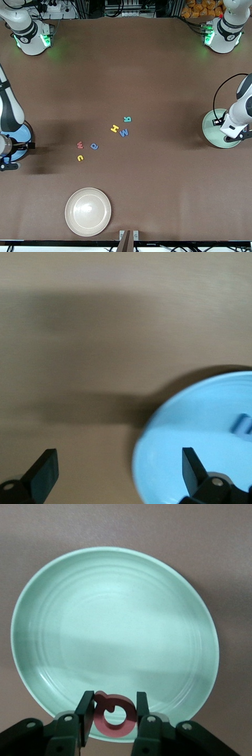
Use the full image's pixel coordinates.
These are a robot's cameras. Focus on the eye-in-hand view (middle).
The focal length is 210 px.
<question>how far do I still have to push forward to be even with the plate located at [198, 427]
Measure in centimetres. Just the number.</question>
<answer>4.7</answer>
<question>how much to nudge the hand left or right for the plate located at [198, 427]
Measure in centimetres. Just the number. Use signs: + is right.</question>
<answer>7.6</answer>
